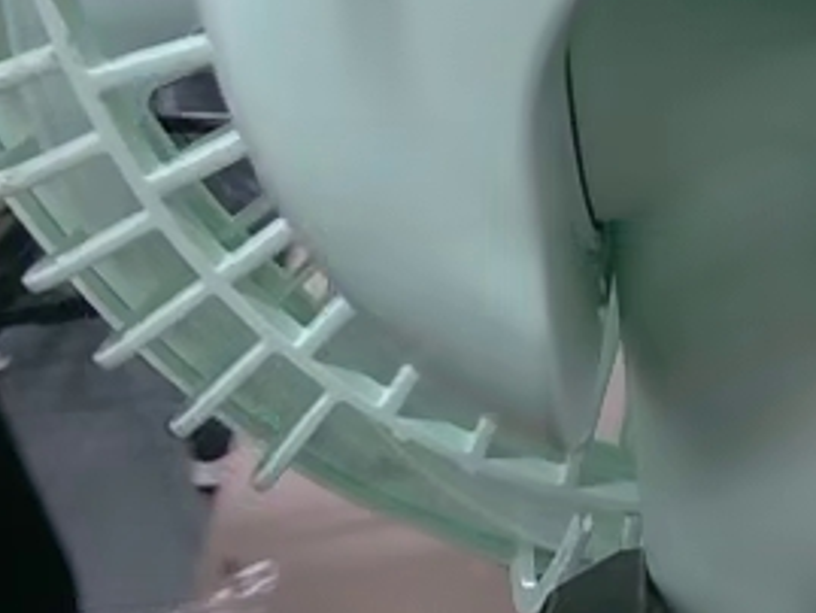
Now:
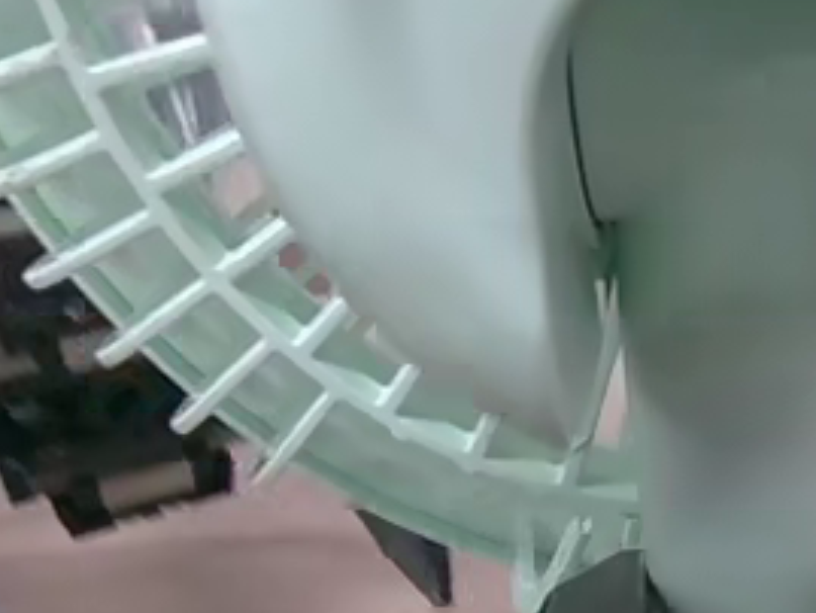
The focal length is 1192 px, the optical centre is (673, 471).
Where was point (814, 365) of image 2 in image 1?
moved
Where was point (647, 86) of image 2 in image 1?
moved
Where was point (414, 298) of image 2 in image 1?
moved
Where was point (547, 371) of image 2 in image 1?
moved
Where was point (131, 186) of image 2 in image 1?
moved
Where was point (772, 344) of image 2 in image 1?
moved
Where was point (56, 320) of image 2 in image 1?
hidden
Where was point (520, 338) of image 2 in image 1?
moved
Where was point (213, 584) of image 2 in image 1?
hidden
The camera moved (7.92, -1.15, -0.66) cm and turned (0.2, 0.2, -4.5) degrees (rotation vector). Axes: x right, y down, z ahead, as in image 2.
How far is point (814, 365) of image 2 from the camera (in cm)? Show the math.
In image 1: it moved, so can't triangulate
Estimated depth ≈ 7.4 cm
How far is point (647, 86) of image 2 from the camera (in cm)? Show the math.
In image 1: it moved, so can't triangulate
Estimated depth ≈ 6.2 cm
